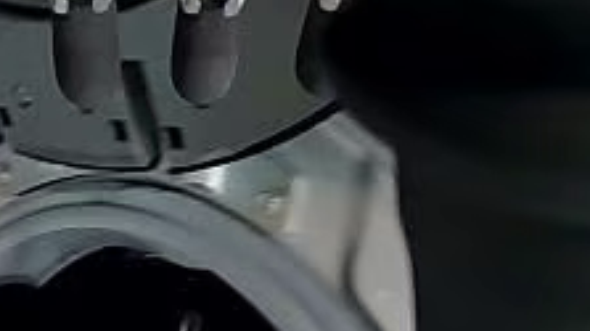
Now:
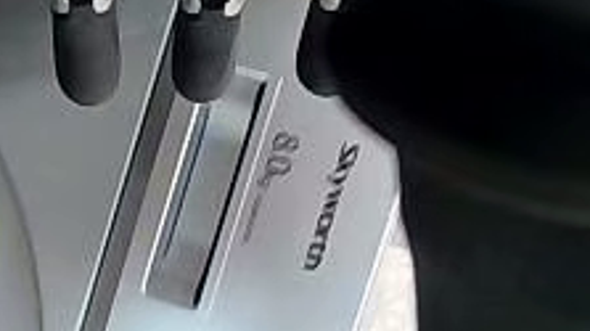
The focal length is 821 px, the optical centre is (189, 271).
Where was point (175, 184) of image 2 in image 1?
out of view
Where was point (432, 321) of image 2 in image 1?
on the gripper
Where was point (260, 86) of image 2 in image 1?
out of view
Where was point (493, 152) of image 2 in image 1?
on the gripper
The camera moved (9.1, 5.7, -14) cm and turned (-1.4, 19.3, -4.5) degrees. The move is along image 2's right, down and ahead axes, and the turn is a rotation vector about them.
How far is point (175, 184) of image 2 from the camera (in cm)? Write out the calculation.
Match in image 1: out of view, so can't triangulate
Depth ≈ 43.4 cm
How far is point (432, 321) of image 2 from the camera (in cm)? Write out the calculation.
Match in image 1: it moves with the camera, so can't triangulate
Depth ≈ 8.2 cm
